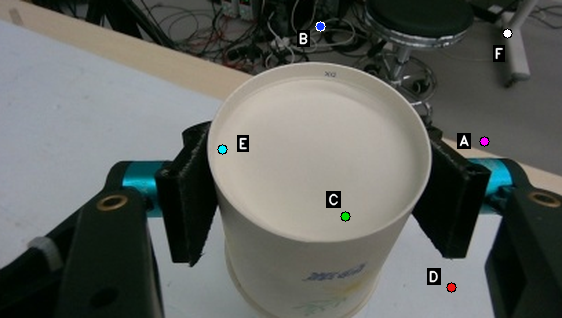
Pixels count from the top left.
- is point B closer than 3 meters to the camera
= Yes
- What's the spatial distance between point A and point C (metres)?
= 1.303
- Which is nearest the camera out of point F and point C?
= point C
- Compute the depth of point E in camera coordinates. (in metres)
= 0.090
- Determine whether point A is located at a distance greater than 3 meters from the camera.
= No
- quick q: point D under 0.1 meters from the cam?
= No
